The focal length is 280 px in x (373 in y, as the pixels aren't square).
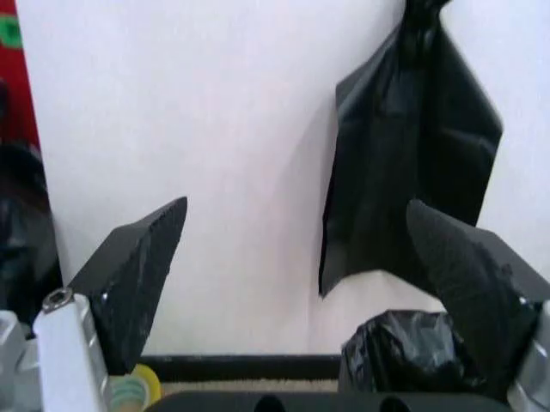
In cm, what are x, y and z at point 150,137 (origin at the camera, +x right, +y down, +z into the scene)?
(-20.3, -8.8, 45.6)

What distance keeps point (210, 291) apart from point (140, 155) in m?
0.229

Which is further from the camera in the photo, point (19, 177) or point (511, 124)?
point (511, 124)

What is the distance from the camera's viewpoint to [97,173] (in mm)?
463

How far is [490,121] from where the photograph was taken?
420mm

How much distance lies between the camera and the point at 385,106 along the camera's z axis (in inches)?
17.88

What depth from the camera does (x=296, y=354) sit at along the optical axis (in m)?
0.615

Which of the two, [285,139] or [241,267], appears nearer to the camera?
[285,139]

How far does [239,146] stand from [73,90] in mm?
263

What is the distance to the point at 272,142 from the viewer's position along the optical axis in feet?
1.562

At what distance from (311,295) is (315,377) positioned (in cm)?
16.1

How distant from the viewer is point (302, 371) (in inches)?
24.47

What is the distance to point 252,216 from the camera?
51.1 centimetres

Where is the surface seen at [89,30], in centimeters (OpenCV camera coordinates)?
(-27.2, -19.8, 40.6)

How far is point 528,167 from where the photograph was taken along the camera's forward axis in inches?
20.82

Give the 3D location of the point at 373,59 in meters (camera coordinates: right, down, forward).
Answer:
(0.152, -0.170, 0.422)

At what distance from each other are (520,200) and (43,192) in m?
0.884

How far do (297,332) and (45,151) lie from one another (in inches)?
20.66

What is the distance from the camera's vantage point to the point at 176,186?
0.482 m

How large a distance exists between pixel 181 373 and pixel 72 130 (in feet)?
1.342

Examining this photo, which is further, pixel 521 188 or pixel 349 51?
pixel 521 188
